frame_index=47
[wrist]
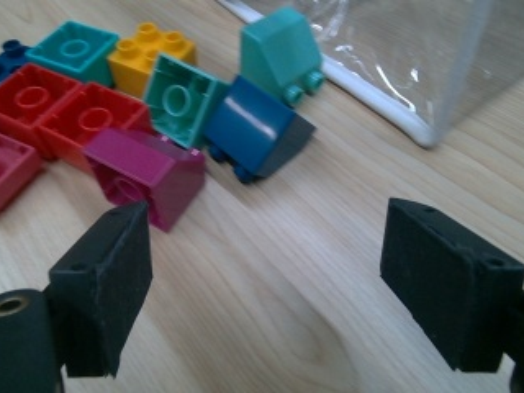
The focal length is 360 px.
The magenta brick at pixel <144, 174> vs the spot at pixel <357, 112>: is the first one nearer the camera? yes
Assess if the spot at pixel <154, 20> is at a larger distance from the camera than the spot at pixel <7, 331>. yes
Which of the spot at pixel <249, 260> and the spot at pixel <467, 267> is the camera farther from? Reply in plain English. Of the spot at pixel <249, 260> and the spot at pixel <467, 267>, the camera is farther from the spot at pixel <249, 260>.
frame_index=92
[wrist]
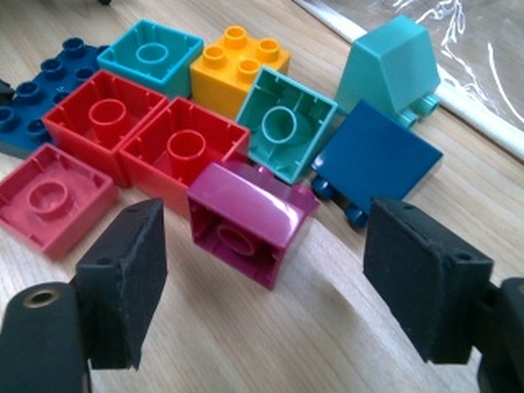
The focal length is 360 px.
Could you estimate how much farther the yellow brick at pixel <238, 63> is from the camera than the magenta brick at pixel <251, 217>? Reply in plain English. Subtracting the depth of the magenta brick at pixel <251, 217> from that of the yellow brick at pixel <238, 63> gives 0.044 meters.
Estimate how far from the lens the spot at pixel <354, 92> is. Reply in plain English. The distance between the lens and the spot at pixel <354, 92> is 0.156 meters.
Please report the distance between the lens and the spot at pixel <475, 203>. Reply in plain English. The scene depth at the spot at pixel <475, 203> is 0.142 meters.
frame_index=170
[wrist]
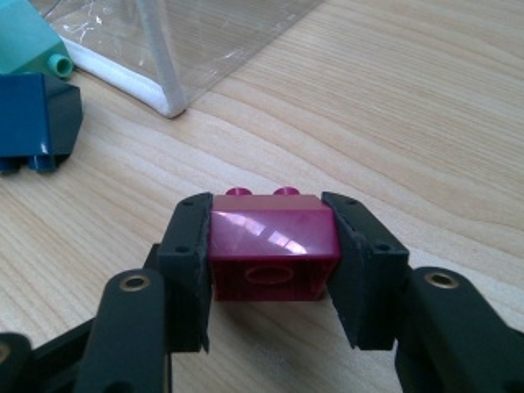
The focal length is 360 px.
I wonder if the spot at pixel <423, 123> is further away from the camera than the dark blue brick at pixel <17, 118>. yes
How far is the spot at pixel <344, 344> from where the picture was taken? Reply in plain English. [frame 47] Relative to the camera, the spot at pixel <344, 344> sits at a depth of 0.120 meters.
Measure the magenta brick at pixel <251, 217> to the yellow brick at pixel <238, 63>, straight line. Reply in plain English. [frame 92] From the magenta brick at pixel <251, 217> to the yellow brick at pixel <238, 63> it is 0.073 meters.
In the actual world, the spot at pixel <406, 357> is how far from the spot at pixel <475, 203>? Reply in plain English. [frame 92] The estimated distance from the spot at pixel <475, 203> to the spot at pixel <406, 357> is 0.068 meters.
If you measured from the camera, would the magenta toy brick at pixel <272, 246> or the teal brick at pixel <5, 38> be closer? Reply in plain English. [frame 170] The magenta toy brick at pixel <272, 246> and the teal brick at pixel <5, 38> differ in depth, and the closer of them is the magenta toy brick.
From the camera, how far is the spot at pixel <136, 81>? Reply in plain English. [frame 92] The distance between the lens and the spot at pixel <136, 81> is 0.135 meters.
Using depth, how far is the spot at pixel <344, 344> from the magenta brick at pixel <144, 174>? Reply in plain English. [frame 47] Between the spot at pixel <344, 344> and the magenta brick at pixel <144, 174>, the distance is 0.088 meters.
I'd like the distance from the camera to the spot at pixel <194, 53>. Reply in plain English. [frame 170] The distance from the camera to the spot at pixel <194, 53> is 0.178 meters.
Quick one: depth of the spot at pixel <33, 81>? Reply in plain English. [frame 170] The estimated depth of the spot at pixel <33, 81> from the camera is 0.119 meters.
